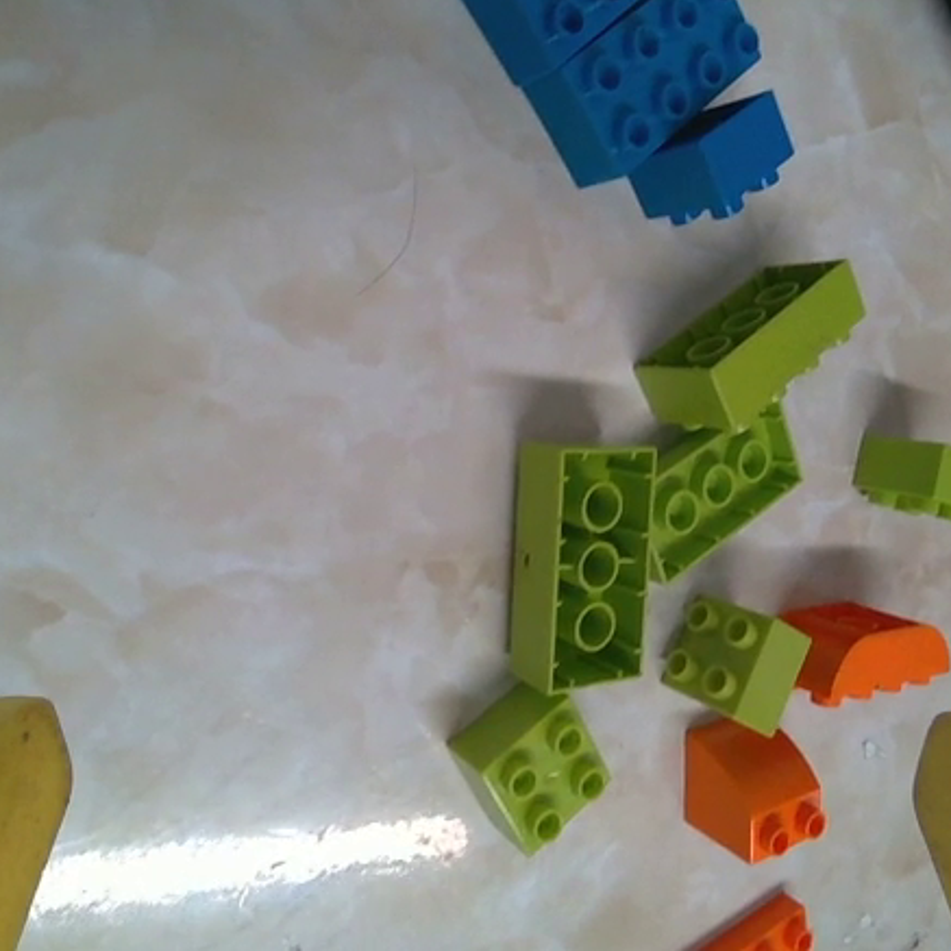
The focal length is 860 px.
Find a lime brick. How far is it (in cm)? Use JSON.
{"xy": [714, 375], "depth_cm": 22.7}
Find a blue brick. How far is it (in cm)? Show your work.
Location: (662, 64)
Endpoints: (615, 26), (686, 123)
Apparent size = sqrt((686 - 615)^2 + (123 - 26)^2) = 120 px
Physical size ≈ 3.0 cm
Distance = focal length * physical size / apparent size = 860 * 3.0 / 120 = 21.5 cm
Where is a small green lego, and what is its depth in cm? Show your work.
Location: (527, 756)
Endpoints: (489, 709), (576, 815)
Apparent size = sqrt((576 - 489)^2 + (815 - 709)^2) = 137 px
Physical size ≈ 3.7 cm
Distance = focal length * physical size / apparent size = 860 * 3.7 / 137 = 23.2 cm
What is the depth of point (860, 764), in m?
0.328
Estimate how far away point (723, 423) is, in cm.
23.4
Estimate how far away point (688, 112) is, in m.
0.231
